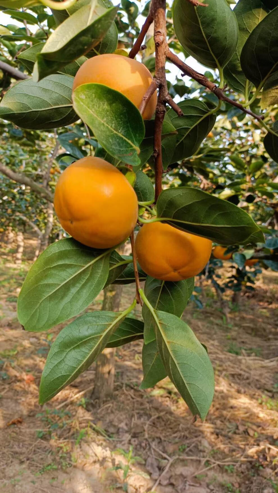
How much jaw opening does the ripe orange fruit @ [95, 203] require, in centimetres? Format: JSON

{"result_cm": 6.8}

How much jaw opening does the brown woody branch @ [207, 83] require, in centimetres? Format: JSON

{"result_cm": 0.6}

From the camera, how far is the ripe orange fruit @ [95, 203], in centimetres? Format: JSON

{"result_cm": 34.3}

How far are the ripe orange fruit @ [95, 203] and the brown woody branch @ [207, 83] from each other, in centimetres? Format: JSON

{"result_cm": 17.4}

